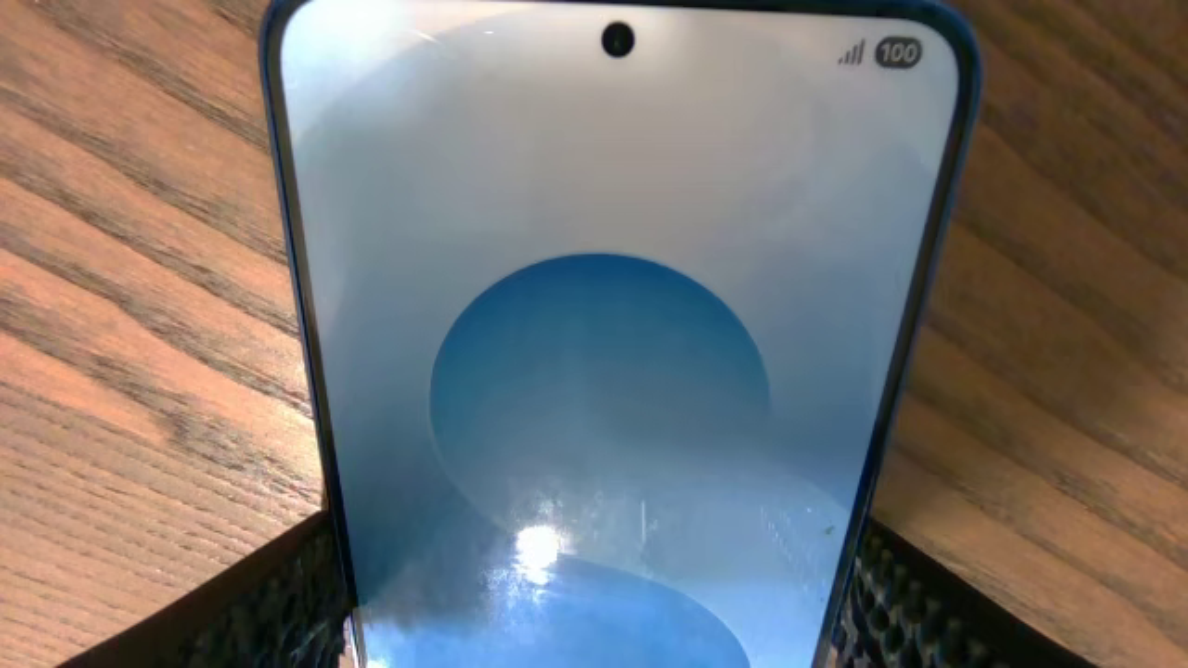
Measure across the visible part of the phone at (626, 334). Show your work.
Actual size ≈ 7.4 cm
Endpoints: (305, 334), (912, 334)
Size in pixels = 912 − 305 = 607 px
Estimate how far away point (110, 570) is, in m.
0.100
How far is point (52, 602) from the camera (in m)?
0.102
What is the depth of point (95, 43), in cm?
6.9
